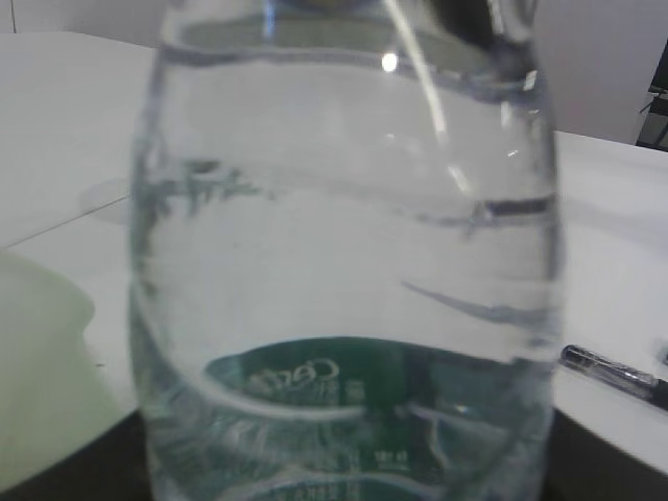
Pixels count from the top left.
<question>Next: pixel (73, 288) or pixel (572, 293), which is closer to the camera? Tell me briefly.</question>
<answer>That's pixel (73, 288).</answer>
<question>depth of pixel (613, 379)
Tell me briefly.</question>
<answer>Approximately 0.230 metres.</answer>
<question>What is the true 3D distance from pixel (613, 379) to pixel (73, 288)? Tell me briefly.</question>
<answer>roughly 0.246 metres</answer>
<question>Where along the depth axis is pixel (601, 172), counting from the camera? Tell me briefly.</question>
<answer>0.516 metres or so.</answer>
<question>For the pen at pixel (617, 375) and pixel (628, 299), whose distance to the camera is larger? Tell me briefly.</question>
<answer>Pixel (628, 299) is deeper.</answer>
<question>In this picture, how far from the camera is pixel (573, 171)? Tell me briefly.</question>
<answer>Roughly 0.505 metres.</answer>
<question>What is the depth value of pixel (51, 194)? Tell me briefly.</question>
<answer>0.312 metres.</answer>
